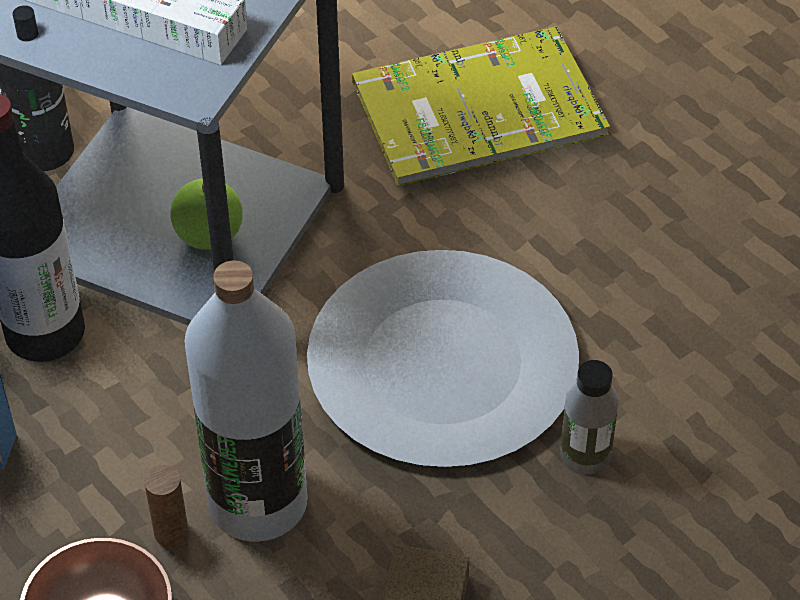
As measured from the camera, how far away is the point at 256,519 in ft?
5.62

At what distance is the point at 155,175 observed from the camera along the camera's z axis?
78.61 inches

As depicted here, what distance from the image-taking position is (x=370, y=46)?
6.977 ft

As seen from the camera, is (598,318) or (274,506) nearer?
(274,506)

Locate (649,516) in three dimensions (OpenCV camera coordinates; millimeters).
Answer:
(219, 190, 1754)

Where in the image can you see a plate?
(442, 358)

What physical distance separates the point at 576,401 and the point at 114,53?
49.5 cm

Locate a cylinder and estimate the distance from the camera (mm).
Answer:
[166, 505], 1686 mm

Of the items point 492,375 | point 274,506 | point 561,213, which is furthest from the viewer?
point 561,213

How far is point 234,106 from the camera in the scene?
2072 millimetres

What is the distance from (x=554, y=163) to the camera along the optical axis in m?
2.02

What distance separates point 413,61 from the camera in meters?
2.09

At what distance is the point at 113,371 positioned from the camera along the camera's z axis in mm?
1857

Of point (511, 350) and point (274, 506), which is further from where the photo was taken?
point (511, 350)

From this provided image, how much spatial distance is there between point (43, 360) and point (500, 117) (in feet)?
1.74

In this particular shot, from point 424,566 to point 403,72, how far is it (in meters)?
0.61

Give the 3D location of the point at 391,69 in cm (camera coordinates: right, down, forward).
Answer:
(-0.9, -24.1, 208.6)

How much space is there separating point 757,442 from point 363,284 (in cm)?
39.9

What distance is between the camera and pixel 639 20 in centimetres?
214.9
